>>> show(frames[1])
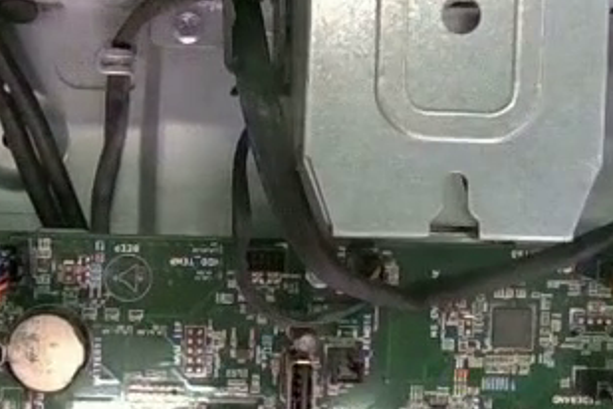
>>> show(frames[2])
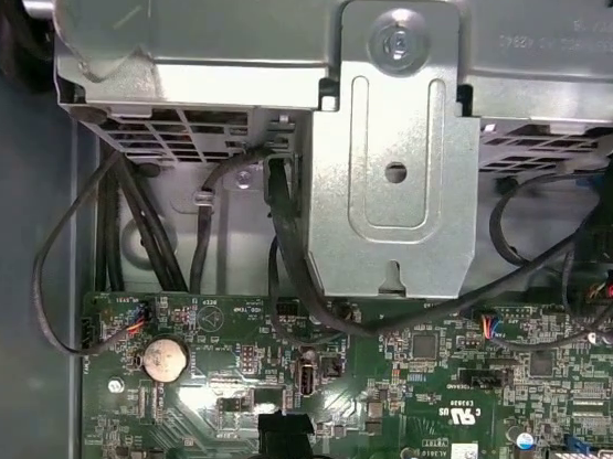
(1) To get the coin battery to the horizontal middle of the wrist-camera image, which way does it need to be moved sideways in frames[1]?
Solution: Right.
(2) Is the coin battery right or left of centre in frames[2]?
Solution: Left.
